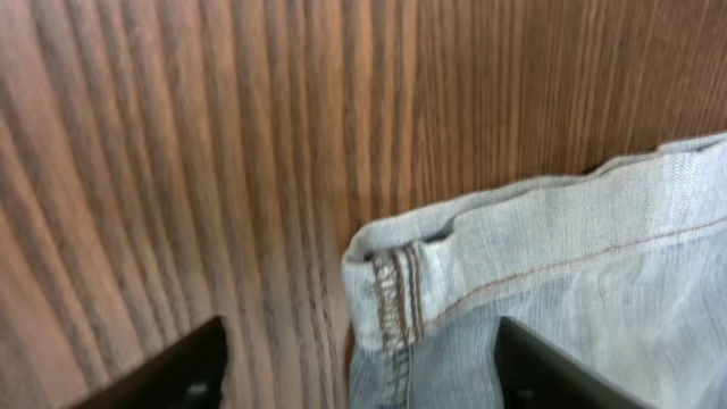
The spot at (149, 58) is 0 inches above the table.
